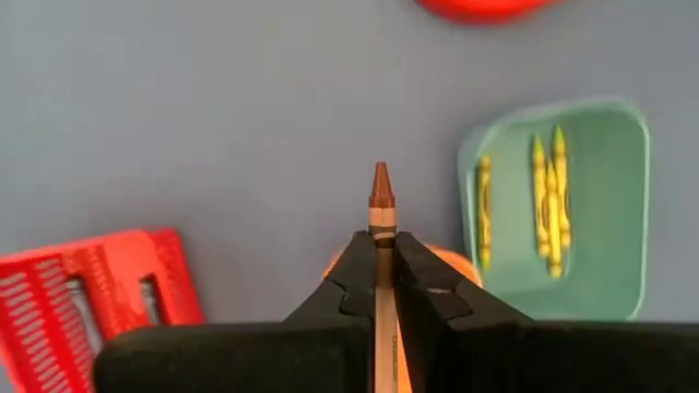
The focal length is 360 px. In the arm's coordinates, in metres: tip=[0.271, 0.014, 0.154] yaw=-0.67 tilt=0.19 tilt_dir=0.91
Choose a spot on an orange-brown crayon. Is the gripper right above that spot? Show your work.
Orange-brown crayon: pixel (380, 202)
Spot straight below the gripper: (364, 187)
Offset right in the image ≈ -0.001 m
Offset up in the image ≈ 0.017 m (measured parallel to the ground, though from here the point appears below the landing spot)
Image right, in the arm's axes = (cos(yaw), sin(yaw)) = (cos(-0.67), sin(-0.67)) = (0.784, -0.621)
Image up, in the arm's axes = (-sin(yaw), cos(yaw)) = (0.621, 0.784)
Move = offset right * image right + offset up * image up = -0.001 * (0.784, -0.621) + 0.017 * (0.621, 0.784) = (0.010, 0.014) m
New position = tip + move = (0.271, 0.014) + (0.010, 0.014) = (0.281, 0.028) m
Length of the move = sqrt(0.010^2 + 0.014^2) = 0.017 m
Lined up (within 0.02 m)? 0.017 < 0.02, so yes
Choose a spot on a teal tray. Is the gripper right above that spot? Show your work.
Teal tray: pixel (557, 207)
Spot straight below the gripper: (364, 187)
Offset right in the image ≈ 0.146 m
Offset up in the image ≈ -0.015 m
Image right, in the arm's axes = (cos(yaw), sin(yaw)) = (cos(-0.67), sin(-0.67)) = (0.784, -0.621)
Image up, in the arm's axes = (-sin(yaw), cos(yaw)) = (0.621, 0.784)
Move = offset right * image right + offset up * image up = 0.146 * (0.784, -0.621) + (-0.015) * (0.621, 0.784) = (0.105, -0.102) m
New position = tip + move = (0.271, 0.014) + (0.105, -0.102) = (0.376, -0.088) m
Length of the move = sqrt(0.105^2 + (-0.102)^2) = 0.146 m
Lined up (within 0.02 m)? 0.146 >= 0.02, so no
